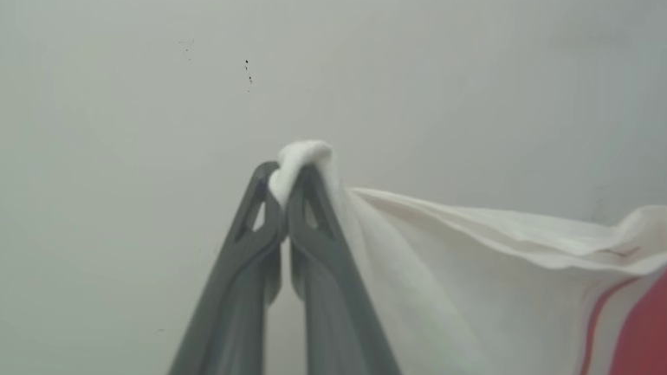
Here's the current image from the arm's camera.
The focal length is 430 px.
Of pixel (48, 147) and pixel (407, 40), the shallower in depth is pixel (48, 147).
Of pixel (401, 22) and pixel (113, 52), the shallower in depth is pixel (113, 52).
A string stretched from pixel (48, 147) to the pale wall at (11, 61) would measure one hundred thirty-one millimetres.
